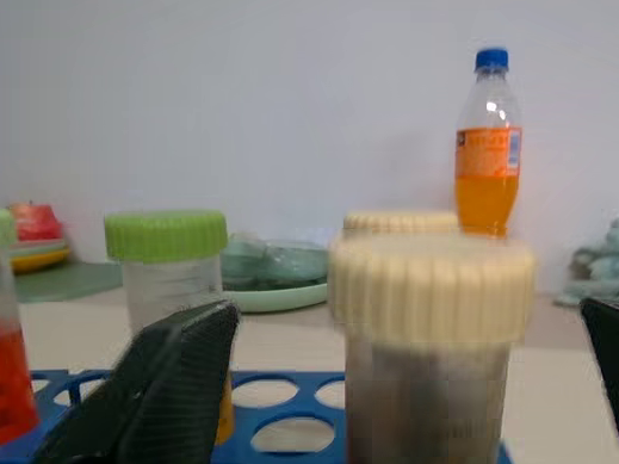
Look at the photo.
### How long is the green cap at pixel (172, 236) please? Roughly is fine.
3 centimetres

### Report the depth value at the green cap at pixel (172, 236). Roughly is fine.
13 centimetres

